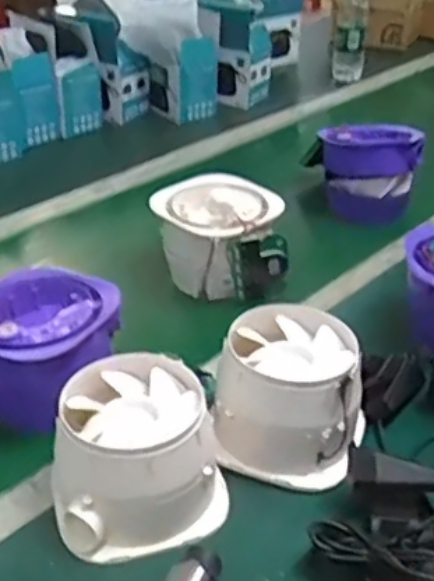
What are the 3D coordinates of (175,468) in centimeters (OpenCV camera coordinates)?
(-3.1, 13.2, 59.5)

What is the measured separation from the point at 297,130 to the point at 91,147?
26.96 inches

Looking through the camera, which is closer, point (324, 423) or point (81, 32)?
point (324, 423)

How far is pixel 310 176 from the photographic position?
3.846 feet

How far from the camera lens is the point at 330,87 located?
166.4cm

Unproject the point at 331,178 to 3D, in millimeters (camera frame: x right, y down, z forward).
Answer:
(163, -160, 1109)

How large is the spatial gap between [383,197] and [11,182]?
59.6 cm

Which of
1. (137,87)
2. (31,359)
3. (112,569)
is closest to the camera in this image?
(112,569)

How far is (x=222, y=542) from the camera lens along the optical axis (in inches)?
24.51

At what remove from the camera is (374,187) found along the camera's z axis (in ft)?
3.468

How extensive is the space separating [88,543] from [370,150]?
26.09 inches

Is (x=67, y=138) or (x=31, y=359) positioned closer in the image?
(x=31, y=359)

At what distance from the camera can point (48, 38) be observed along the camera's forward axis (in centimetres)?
123.9

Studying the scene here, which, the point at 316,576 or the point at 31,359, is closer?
the point at 316,576

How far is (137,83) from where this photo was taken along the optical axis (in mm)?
1371

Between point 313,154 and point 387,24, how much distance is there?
2.598 ft

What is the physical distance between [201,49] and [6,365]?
843 mm

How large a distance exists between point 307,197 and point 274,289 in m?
0.308

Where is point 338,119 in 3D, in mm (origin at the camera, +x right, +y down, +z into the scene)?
(299, -422, 1913)

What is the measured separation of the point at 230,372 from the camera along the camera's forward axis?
2.194ft

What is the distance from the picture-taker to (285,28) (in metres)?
1.731

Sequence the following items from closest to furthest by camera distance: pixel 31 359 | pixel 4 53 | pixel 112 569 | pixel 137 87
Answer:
pixel 112 569
pixel 31 359
pixel 4 53
pixel 137 87

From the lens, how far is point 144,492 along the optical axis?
1.951 feet
